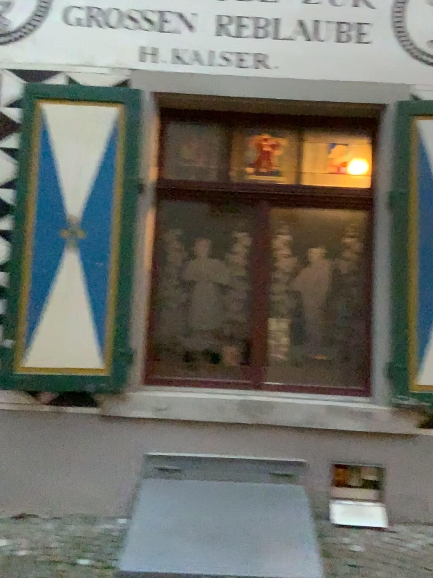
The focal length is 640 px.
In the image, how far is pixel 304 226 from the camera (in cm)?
424

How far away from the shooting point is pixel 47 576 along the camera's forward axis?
316 cm

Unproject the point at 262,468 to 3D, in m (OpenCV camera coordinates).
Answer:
(0.28, 1.07, 3.86)

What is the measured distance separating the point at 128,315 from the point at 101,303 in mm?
179

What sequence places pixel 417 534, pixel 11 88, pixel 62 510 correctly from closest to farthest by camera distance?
pixel 417 534 < pixel 62 510 < pixel 11 88

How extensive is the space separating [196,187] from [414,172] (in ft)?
4.62

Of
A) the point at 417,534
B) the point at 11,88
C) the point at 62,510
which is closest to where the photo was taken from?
the point at 417,534

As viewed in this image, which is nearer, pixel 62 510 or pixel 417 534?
pixel 417 534

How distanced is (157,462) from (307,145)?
2.34m

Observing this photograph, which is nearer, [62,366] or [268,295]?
[62,366]

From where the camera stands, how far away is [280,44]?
4124 millimetres

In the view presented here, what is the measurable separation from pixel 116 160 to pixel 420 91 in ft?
6.58

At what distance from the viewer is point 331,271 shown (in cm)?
421

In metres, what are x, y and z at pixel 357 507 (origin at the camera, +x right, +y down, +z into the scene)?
(0.83, 1.28, 3.77)

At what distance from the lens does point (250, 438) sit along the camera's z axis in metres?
3.88

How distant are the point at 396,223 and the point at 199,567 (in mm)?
2290

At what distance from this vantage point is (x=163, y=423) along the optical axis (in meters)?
3.92

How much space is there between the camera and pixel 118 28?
4.18 m

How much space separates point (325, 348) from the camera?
4148mm

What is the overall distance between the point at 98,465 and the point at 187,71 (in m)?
2.54

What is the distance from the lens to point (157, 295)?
4.24 meters

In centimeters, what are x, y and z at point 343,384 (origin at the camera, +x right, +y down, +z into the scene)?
(81, 61, 411)
